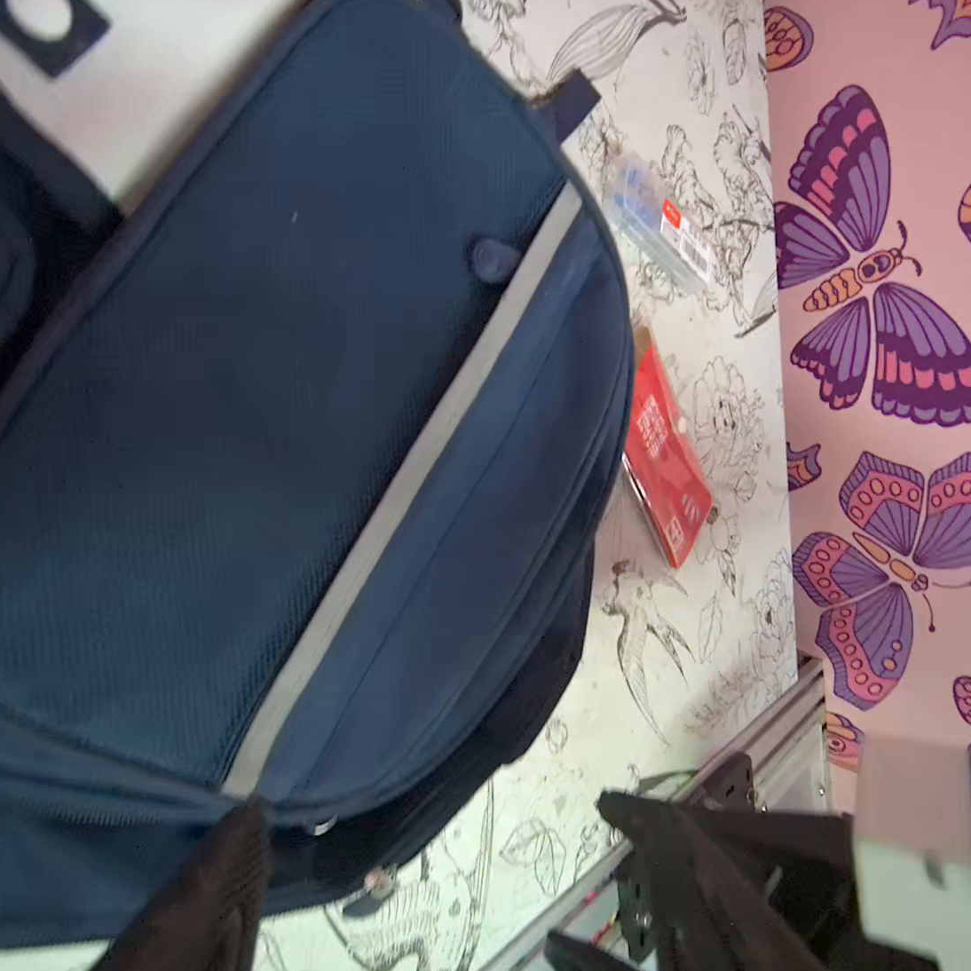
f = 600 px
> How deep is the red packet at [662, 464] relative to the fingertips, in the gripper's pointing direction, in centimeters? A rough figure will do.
35 centimeters
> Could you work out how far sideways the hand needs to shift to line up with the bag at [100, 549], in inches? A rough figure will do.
Left 4 inches
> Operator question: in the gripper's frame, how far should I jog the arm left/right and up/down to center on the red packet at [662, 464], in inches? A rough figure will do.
Right 6 inches and down 4 inches
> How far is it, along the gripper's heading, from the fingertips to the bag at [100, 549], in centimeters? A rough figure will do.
8 centimeters
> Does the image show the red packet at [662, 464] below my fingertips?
No
